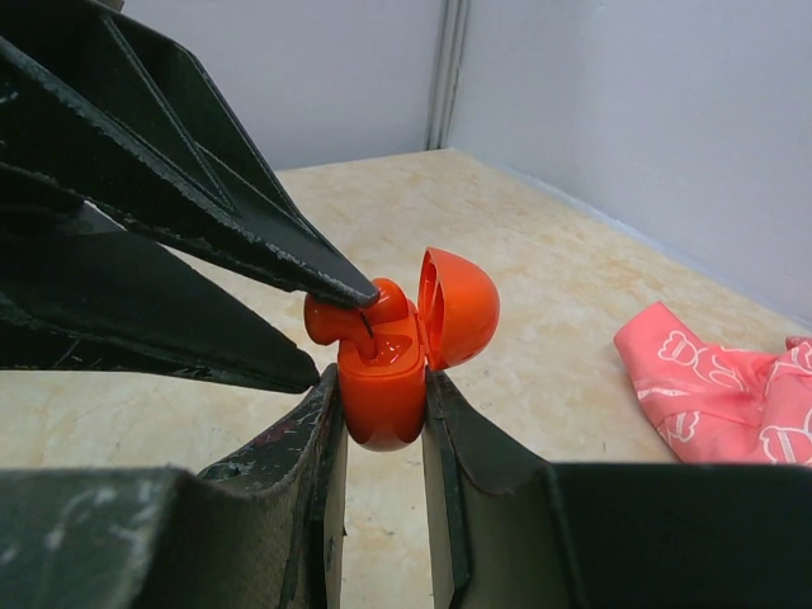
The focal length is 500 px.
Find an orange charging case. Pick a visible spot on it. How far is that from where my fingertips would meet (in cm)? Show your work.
Where the fingertips would meet: at (393, 376), depth ≈ 14.9 cm
Orange charging case: at (387, 339), depth ≈ 12.2 cm
Ahead = object depth - fingertip depth = 12.2 - 14.9 = -2.7 cm
Right of the fingertips ≈ -0.1 cm
Down from the fingertips ≈ -1.3 cm
Total distance = √(ahead² + right² + down²) = √((-2.7)² + (-0.1)² + (-1.3)²) = 3.0 cm
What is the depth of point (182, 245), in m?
0.090
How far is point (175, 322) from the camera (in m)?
0.107
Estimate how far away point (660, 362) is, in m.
0.391
